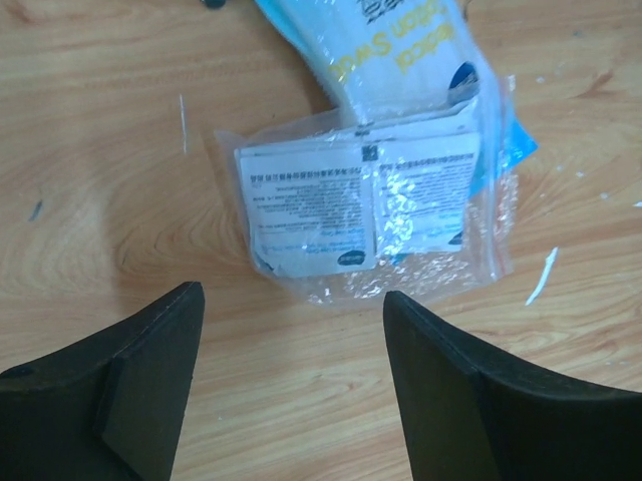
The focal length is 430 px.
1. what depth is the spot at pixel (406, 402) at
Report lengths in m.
Roughly 0.119 metres from the viewpoint.
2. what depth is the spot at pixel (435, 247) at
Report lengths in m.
Roughly 0.185 metres from the viewpoint.
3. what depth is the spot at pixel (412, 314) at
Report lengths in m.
Roughly 0.119 metres from the viewpoint.
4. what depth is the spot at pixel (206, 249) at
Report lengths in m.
Roughly 0.177 metres from the viewpoint.
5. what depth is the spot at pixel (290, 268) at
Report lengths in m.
Roughly 0.173 metres from the viewpoint.
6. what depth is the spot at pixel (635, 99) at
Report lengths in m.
Roughly 0.236 metres from the viewpoint.
